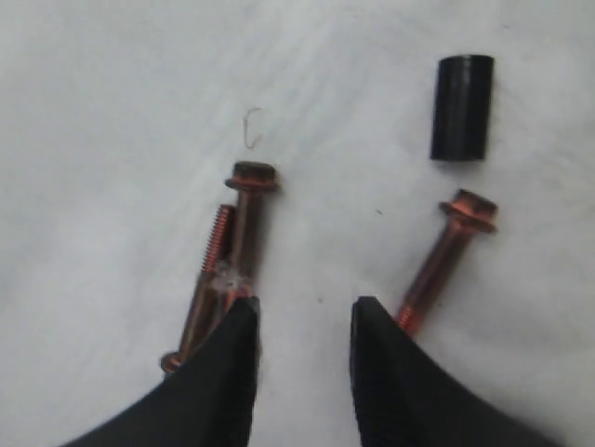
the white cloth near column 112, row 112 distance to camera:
183 millimeters
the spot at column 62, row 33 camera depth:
184 millimeters
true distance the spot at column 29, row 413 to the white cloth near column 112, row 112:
142 millimeters
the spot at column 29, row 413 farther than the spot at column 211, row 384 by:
132 millimeters
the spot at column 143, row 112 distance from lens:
181 millimeters
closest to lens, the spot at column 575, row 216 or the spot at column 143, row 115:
The spot at column 575, row 216
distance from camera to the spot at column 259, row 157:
174 millimeters
